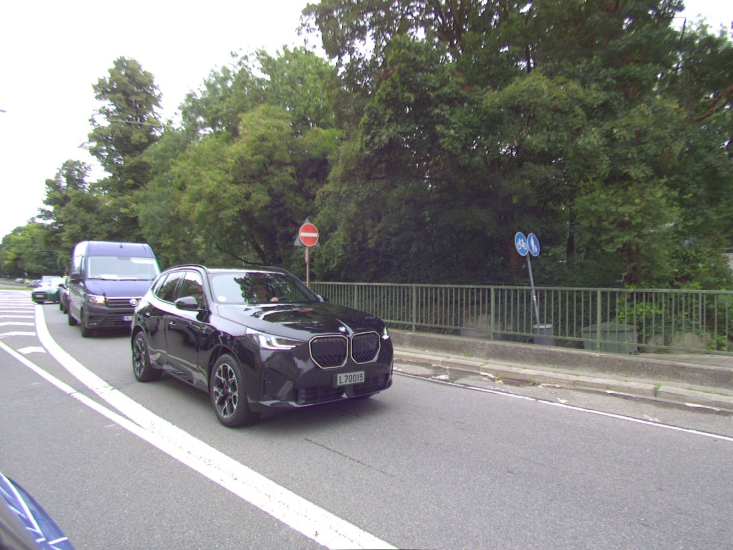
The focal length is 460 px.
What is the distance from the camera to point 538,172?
40.2 feet

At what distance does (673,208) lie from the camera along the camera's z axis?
35.3 ft

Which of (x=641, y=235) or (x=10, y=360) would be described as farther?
(x=641, y=235)

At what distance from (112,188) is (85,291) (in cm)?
3648

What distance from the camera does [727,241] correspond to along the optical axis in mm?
13018

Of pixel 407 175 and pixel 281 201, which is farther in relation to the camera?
pixel 281 201

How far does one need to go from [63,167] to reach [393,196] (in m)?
58.0

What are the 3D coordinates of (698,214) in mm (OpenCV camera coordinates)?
(9470, -1677, 12656)

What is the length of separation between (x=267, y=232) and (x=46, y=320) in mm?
12700

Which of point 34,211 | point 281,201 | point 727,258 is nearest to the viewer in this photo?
point 727,258

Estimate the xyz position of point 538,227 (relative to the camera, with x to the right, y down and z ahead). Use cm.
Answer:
(563, -151, 1475)

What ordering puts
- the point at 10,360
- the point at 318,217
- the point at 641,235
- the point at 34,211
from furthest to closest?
the point at 34,211 > the point at 318,217 > the point at 641,235 > the point at 10,360

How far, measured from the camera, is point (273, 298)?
250 inches

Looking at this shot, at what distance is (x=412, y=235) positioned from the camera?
16.9 meters

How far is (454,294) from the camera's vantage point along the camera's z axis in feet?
53.3

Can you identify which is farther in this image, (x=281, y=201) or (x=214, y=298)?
(x=281, y=201)

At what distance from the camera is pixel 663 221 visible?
10993 millimetres

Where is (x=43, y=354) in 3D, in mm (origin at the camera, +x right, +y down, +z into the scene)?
(-6398, 1546, 9330)

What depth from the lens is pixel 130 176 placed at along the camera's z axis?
41815 millimetres

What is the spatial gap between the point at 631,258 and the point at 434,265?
6490 mm

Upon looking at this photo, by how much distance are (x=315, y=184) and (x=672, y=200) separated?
15389mm

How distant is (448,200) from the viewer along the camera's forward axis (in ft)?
54.9

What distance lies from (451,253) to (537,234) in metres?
3.15
